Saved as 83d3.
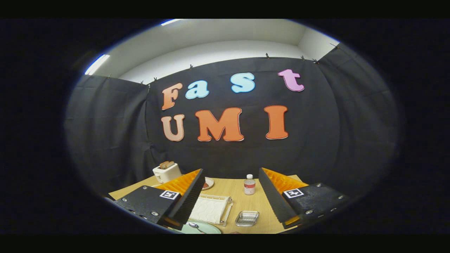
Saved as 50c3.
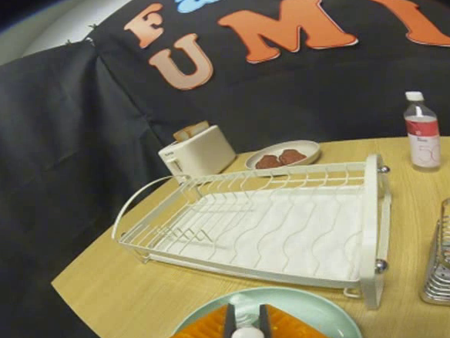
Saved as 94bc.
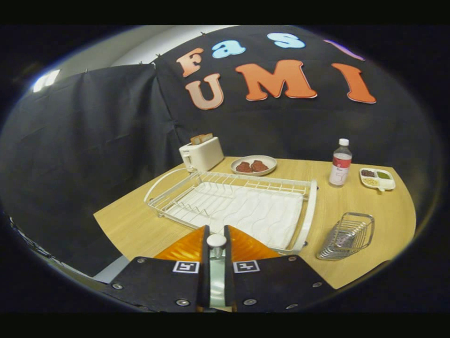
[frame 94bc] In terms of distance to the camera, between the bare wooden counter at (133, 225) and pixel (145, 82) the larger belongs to pixel (145, 82).
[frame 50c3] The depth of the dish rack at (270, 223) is 15.5 inches.
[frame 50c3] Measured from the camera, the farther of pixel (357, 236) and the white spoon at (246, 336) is pixel (357, 236).
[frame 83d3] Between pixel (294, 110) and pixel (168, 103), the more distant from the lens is pixel (168, 103).
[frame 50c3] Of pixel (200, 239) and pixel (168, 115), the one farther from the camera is pixel (168, 115).
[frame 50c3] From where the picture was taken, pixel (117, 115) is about 39.1 inches away.
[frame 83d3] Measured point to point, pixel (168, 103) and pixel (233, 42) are 32.5 inches apart.
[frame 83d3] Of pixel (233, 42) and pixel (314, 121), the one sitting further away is pixel (233, 42).
